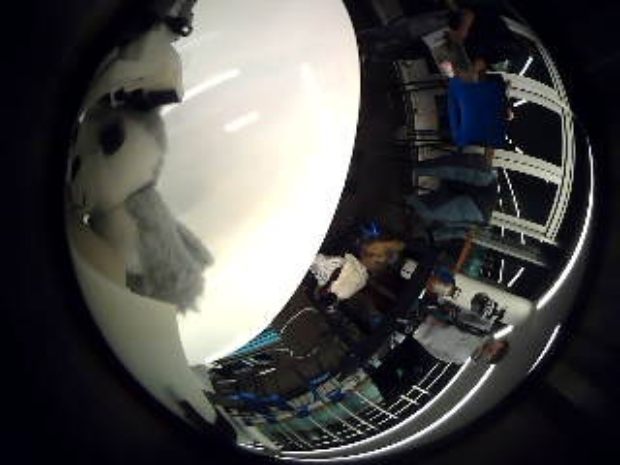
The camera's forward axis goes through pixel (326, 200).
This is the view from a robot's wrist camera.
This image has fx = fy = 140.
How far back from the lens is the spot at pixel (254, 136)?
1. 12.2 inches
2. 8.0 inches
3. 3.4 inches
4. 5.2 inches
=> 4
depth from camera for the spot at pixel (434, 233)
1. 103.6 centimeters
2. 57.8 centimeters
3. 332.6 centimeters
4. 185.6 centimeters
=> 1
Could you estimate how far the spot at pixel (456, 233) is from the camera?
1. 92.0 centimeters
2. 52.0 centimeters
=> 1
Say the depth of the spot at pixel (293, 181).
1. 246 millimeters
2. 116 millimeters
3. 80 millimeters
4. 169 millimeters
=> 4
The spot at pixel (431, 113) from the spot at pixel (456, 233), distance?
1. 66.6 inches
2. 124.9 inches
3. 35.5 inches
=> 1
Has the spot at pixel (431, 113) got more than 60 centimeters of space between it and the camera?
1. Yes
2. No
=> 1
